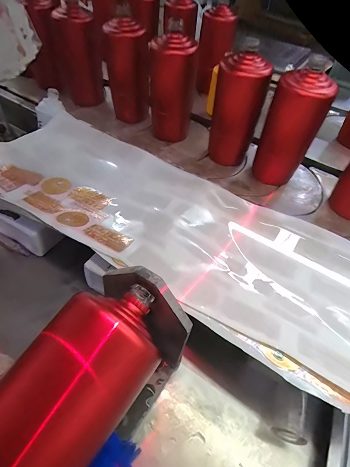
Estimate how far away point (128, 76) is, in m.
0.510
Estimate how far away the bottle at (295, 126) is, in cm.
44.6
